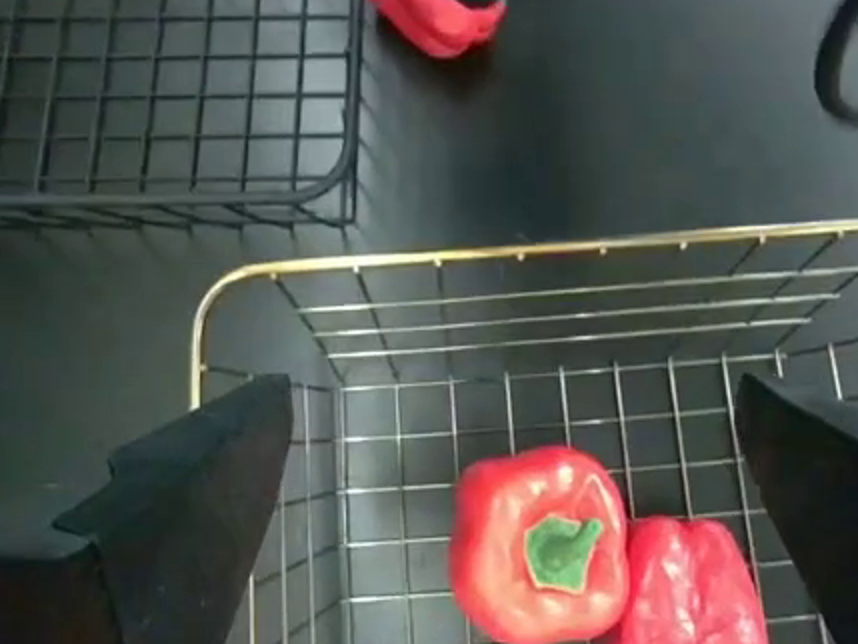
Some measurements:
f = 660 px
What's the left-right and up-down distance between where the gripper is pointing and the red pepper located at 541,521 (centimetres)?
Jog 1.7 cm to the right and 11.2 cm down.
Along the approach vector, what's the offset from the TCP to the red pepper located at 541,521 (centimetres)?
Around 11.1 cm to go.
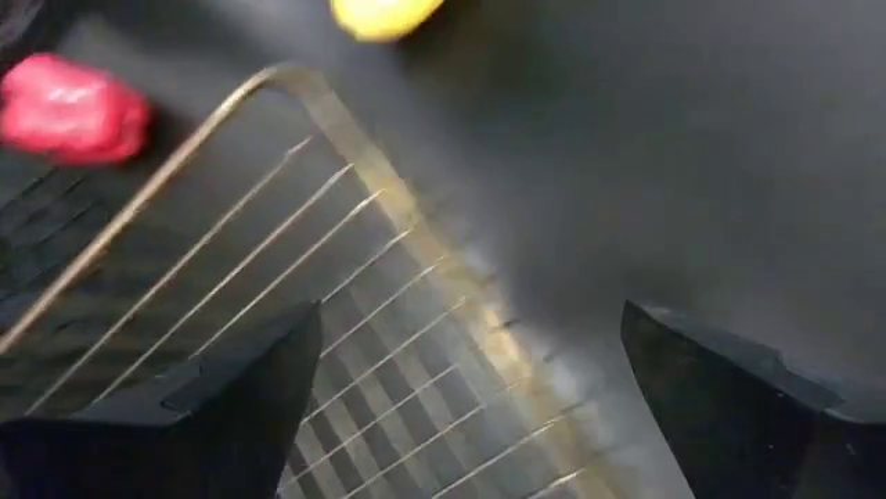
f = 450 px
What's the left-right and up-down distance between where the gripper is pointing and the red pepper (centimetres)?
Jog 25.0 cm to the left and 3.4 cm up.
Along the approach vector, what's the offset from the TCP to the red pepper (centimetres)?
Around 20.7 cm to go.
